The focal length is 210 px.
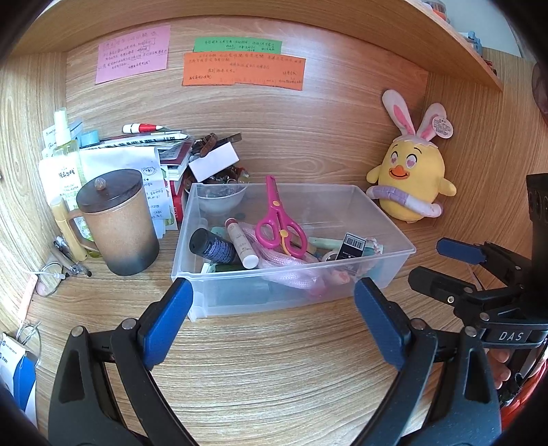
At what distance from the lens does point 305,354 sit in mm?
177

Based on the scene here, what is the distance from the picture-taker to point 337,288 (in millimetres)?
214

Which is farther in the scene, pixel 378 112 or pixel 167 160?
pixel 378 112

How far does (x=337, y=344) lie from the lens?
0.187m

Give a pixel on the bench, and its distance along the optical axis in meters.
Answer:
[274, 360], 0.171 meters

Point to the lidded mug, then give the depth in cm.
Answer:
[120, 223], 18.1 cm

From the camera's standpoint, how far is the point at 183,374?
14.4cm

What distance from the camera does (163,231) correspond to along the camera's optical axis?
0.297 metres

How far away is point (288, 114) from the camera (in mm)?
350

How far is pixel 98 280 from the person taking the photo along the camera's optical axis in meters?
0.204

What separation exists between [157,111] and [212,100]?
0.327 ft

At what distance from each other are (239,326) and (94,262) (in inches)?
9.36

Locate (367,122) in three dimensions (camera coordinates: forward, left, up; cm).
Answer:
(38.2, -20.0, 21.2)

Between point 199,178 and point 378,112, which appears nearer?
point 199,178

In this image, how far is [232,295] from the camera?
18.1cm

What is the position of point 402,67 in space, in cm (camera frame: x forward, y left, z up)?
(30.5, -28.7, 34.3)

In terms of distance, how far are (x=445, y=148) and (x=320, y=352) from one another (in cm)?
47.0

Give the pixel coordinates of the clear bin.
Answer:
[383,270]

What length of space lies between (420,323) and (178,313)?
0.358 feet

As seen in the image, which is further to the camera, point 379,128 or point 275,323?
point 379,128
